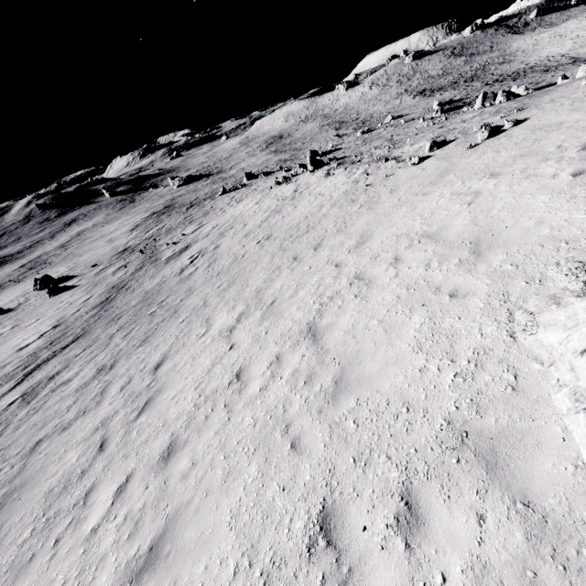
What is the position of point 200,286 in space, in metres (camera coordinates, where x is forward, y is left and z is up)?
(14.29, 4.53, 0.33)

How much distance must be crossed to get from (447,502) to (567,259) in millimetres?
4324

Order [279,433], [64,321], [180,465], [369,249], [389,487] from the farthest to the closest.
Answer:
1. [64,321]
2. [369,249]
3. [180,465]
4. [279,433]
5. [389,487]

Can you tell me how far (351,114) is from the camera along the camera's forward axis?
73438 millimetres

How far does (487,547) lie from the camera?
3008 mm

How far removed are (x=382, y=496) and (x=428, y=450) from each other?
2.83 ft

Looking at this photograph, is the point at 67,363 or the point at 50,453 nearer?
the point at 50,453

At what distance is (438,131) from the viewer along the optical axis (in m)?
19.0

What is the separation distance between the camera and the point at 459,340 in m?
5.02

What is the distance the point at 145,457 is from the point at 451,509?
6.31 meters

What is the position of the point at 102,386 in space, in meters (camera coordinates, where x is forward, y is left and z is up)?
(10.29, 6.70, -3.30)

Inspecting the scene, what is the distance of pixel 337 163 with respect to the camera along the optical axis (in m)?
27.1

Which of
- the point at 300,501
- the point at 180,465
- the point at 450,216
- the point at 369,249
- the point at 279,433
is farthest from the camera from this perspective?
the point at 369,249

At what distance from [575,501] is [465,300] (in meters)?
3.33

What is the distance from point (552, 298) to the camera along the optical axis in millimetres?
4500

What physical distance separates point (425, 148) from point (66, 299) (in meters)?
26.4

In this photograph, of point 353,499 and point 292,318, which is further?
point 292,318

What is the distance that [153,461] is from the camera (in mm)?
6496

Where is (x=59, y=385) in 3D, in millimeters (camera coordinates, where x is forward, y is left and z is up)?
(11719, 9357, -3680)

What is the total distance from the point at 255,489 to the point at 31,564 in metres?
5.11

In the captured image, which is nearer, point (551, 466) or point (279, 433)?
point (551, 466)

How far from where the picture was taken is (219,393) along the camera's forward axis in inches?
287

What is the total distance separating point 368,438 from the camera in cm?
455
